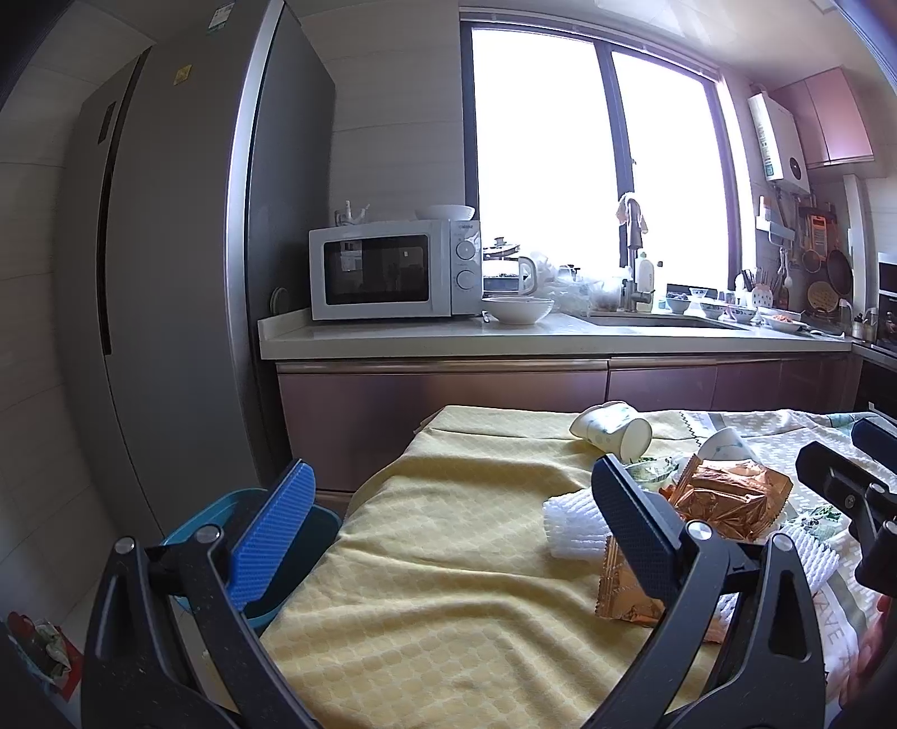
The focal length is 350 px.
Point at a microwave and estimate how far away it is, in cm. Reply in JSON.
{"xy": [397, 269], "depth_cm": 83.1}
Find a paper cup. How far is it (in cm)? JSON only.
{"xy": [615, 426], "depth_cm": 35.2}
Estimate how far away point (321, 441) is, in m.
0.724
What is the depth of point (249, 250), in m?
0.619
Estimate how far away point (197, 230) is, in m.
0.516
